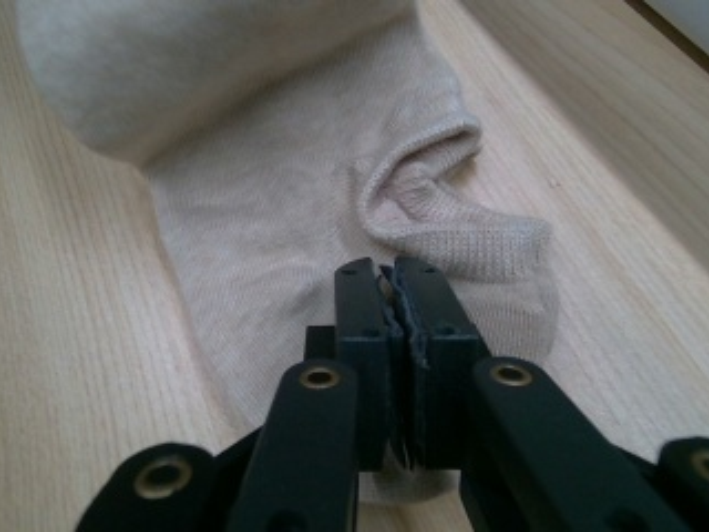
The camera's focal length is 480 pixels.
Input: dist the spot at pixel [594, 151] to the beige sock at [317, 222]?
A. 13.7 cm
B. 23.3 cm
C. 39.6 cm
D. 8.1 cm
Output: D
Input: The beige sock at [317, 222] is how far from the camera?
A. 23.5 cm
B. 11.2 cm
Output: B
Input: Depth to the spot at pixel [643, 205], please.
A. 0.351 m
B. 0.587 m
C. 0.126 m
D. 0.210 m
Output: C
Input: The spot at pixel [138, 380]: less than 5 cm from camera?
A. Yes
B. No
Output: B
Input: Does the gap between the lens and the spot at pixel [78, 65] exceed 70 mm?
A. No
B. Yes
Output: B
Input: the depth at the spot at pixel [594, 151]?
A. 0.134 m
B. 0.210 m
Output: A
